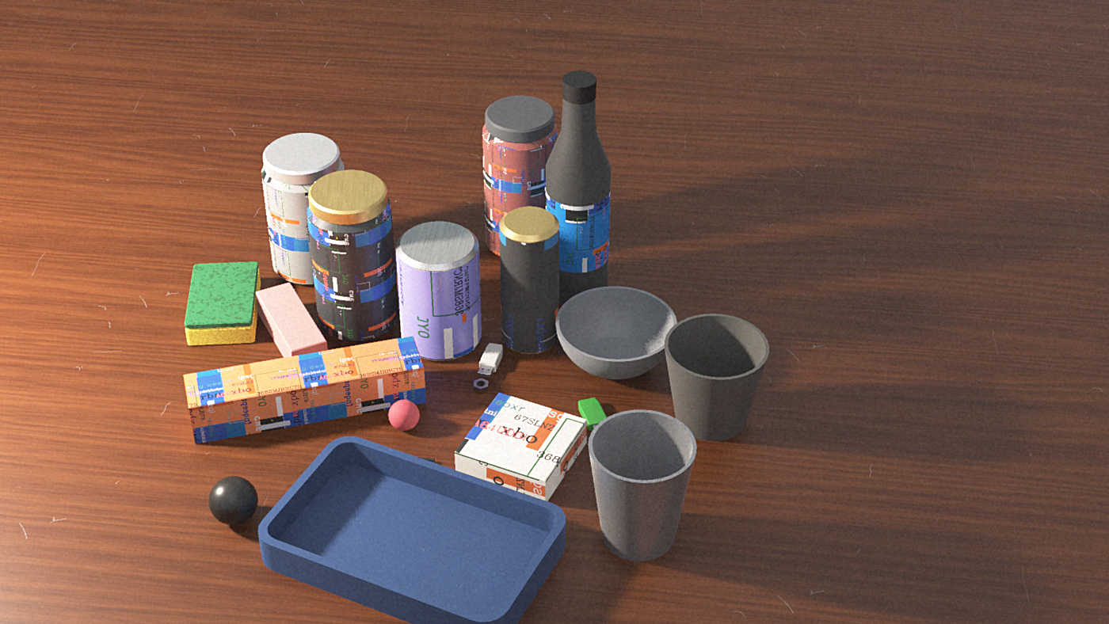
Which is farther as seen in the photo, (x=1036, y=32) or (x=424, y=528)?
(x=1036, y=32)

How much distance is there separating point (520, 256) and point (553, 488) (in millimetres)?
212

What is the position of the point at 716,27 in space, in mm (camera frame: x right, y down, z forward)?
(196, -345, 2050)

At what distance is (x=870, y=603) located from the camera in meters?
1.317

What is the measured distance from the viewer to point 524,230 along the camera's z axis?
4.857ft

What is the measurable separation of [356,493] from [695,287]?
0.417 metres

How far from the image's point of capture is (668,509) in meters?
1.315

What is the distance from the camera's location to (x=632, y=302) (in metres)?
1.567

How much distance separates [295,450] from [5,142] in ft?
2.032

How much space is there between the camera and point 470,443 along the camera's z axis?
1421 mm

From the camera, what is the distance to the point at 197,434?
145.3 cm

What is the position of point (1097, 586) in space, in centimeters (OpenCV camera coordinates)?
(42.7, 21.6, 133.3)

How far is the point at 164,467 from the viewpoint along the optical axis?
1.437 metres

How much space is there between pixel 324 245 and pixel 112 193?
37.1cm

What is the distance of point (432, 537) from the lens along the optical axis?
1.369 m

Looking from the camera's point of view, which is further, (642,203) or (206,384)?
(642,203)

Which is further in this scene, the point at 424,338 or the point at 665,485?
the point at 424,338
